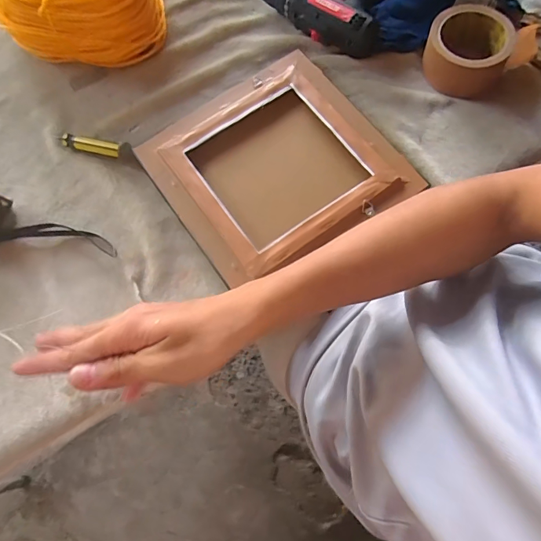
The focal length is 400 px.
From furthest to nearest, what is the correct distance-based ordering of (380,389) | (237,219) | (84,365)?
(237,219) > (380,389) > (84,365)

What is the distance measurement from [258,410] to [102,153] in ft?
2.720

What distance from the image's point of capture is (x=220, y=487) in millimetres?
1077

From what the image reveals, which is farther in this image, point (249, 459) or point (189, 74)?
point (249, 459)

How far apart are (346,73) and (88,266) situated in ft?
1.314

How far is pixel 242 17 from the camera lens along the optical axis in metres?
0.558

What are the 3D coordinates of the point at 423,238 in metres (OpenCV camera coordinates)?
(0.117, -0.025, 0.294)

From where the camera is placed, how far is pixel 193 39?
0.549 m

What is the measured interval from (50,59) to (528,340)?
62.9 cm

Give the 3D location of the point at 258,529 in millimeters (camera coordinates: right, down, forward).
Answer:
(-28, 660, 1030)

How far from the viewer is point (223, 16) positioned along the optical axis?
0.558 m

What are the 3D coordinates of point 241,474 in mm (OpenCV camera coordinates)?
(-73, 542, 1077)

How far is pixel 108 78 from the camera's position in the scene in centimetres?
53.9

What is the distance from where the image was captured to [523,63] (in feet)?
1.591

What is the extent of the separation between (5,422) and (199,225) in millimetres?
277

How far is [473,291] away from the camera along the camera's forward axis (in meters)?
0.333

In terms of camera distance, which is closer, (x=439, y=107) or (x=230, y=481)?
(x=439, y=107)

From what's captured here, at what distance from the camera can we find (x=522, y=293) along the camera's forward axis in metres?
0.330

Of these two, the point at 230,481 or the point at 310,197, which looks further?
the point at 230,481

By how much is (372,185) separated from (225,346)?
269 mm

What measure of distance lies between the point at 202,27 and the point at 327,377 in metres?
0.493

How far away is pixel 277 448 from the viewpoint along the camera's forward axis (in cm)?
108.0

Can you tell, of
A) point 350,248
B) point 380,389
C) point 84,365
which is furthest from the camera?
point 380,389
